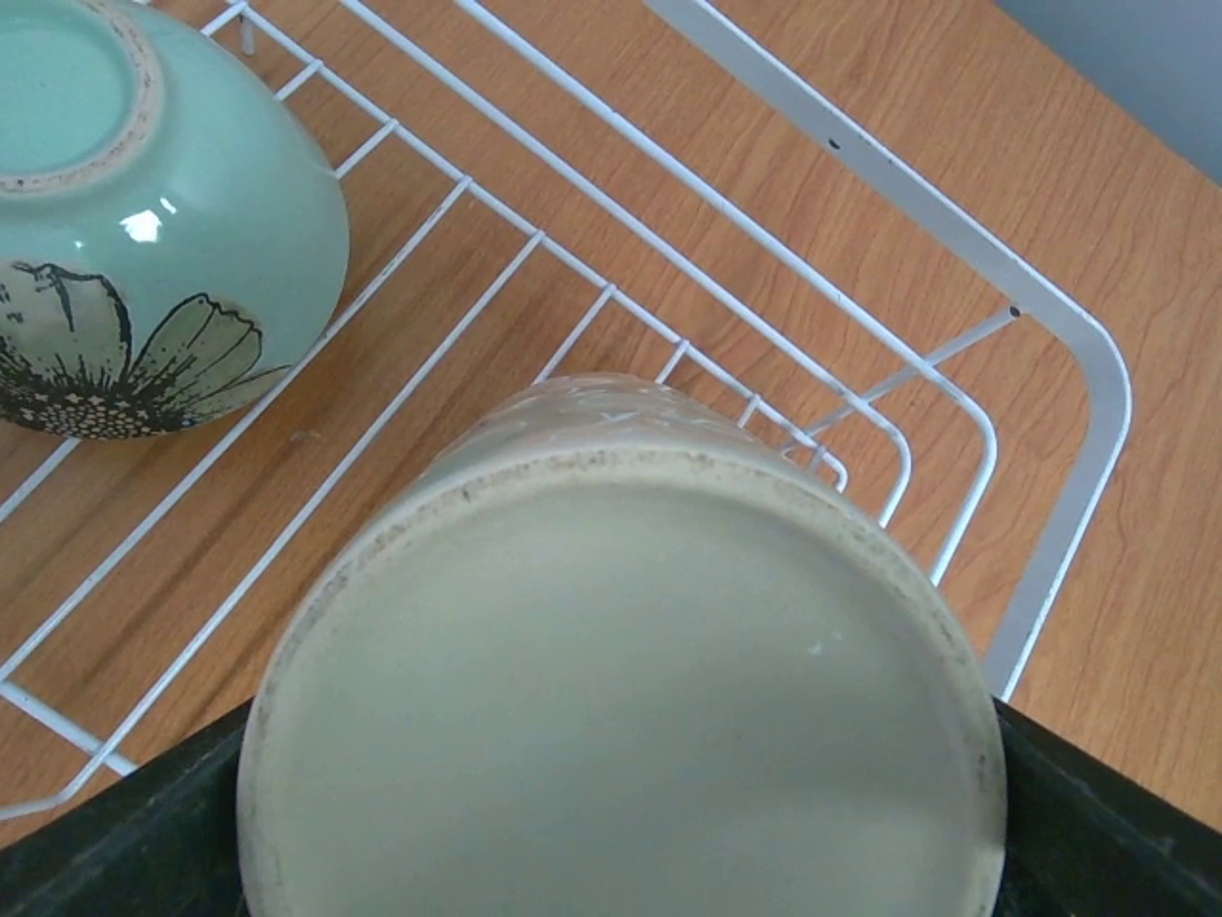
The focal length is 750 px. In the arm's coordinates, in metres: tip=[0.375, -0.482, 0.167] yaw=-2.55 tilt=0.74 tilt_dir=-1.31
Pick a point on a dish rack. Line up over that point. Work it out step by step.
Dish rack: at (1033, 300)
Spot straight below the gripper: (615, 734)
Error right in the image ≈ 0.123 m
Error up in the image ≈ 0.097 m
Image right, in the arm's axes = (cos(yaw), sin(yaw)) = (cos(-2.55), sin(-2.55)) = (-0.830, -0.558)
Image up, in the arm's axes = (-sin(yaw), cos(yaw)) = (0.558, -0.830)
Move = error right × image right + error up × image up = 0.123 × (-0.830, -0.558) + 0.097 × (0.558, -0.830) = (-0.048, -0.149) m
Target = tip + move = (0.375, -0.482) + (-0.048, -0.149) = (0.327, -0.631) m
Distance to move = √((-0.048)² + (-0.149)²) = 0.157 m
Lined up to begin with (within 0.02 m)? 0.157 ≥ 0.02, so no
